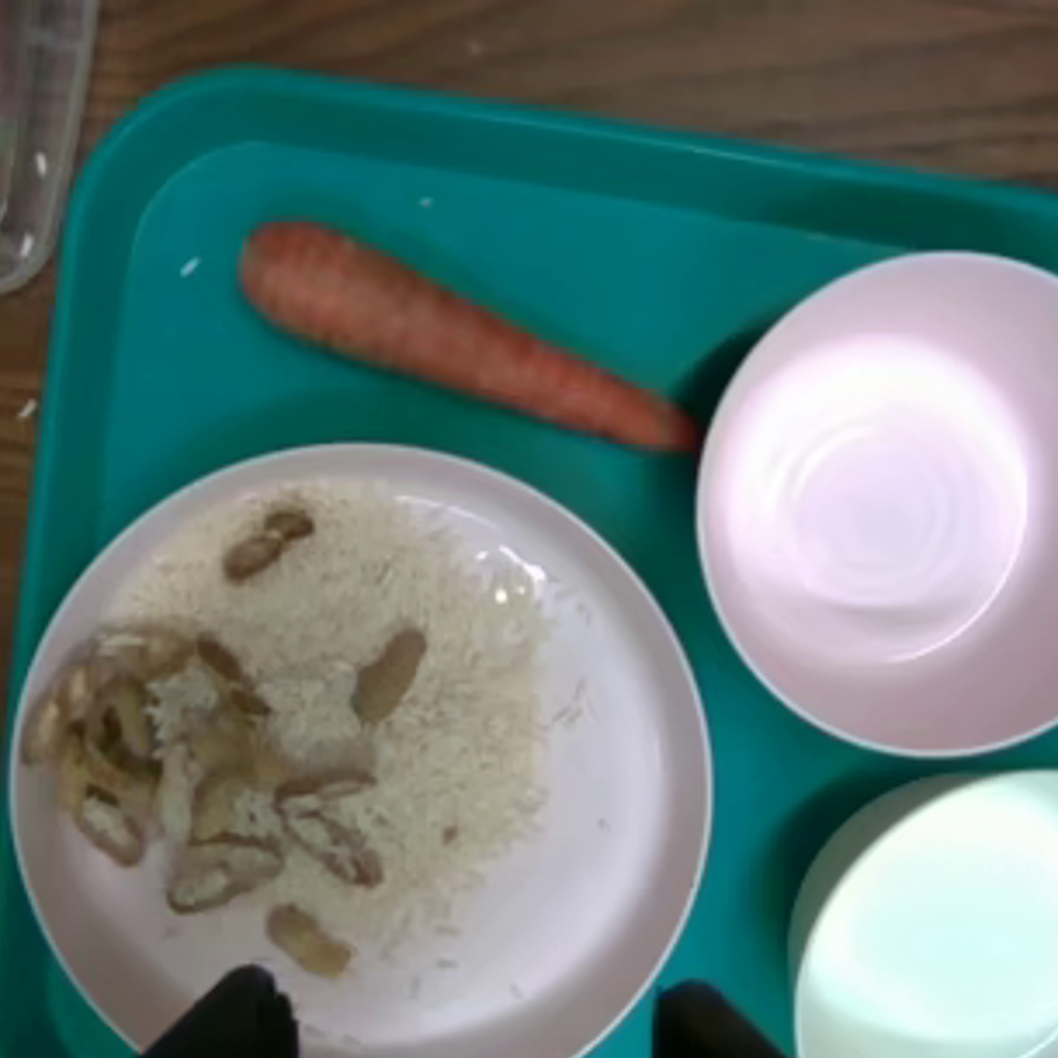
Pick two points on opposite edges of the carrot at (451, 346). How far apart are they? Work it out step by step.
Real size ≈ 12.1 cm
Endpoints: (243, 249), (674, 450)
Apparent size = √((674 - 243)² + (450 - 249)²) = 476 px
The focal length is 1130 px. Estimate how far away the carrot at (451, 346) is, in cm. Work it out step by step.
Depth = focal length · real size / apparent size = 1130 · 12.1 / 476 = 28.7 cm
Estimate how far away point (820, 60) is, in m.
0.306
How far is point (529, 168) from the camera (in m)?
0.300
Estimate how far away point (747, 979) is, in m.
0.327
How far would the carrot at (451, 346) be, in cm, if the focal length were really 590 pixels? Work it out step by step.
Depth = focal length · real size / apparent size = 590 · 12.1 / 476 = 15.0 cm
